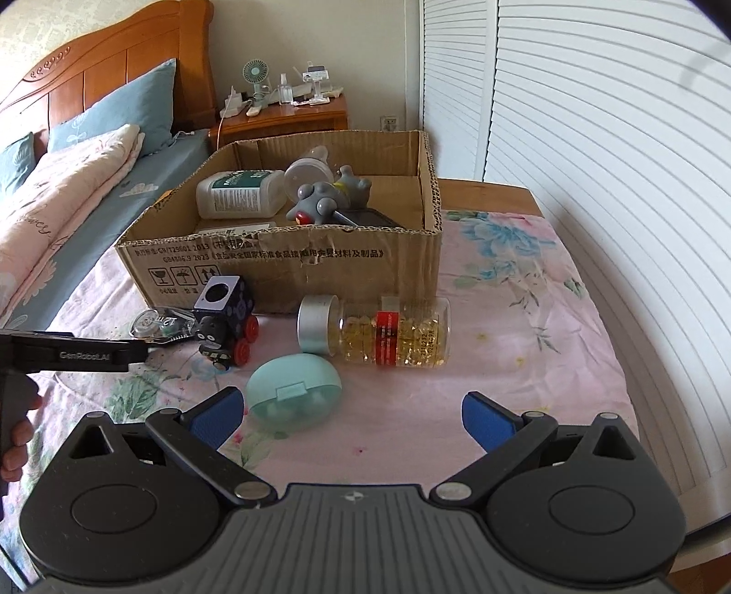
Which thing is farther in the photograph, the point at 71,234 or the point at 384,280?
the point at 71,234

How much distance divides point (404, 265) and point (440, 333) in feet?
0.159

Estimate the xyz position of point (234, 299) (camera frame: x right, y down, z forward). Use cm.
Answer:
(-7.9, -0.9, 21.6)

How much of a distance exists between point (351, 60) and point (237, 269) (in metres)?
1.370

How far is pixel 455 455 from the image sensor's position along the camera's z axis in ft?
0.581

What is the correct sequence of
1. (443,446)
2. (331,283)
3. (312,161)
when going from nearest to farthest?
(443,446)
(331,283)
(312,161)

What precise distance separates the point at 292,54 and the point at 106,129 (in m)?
0.797

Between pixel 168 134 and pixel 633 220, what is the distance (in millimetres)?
1312

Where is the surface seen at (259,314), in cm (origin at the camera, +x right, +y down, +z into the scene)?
(-7.4, 0.1, 26.2)

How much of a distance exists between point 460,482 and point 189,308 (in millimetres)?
267

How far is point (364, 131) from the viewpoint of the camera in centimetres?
37.4

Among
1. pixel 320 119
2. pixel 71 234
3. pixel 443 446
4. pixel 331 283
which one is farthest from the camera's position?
pixel 320 119

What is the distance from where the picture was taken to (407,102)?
1285 millimetres

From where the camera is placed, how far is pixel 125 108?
0.853 m

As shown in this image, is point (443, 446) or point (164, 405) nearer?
point (443, 446)

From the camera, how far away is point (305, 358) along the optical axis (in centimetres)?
21.0

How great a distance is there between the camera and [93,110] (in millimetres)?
853

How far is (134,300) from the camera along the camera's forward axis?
11.63 inches

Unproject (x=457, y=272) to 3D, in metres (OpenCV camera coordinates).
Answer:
(0.092, -0.036, 0.288)

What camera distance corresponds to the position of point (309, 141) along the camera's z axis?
388mm

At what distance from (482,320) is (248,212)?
0.242 meters

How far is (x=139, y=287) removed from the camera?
0.254 meters

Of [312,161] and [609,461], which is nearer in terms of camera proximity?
[609,461]
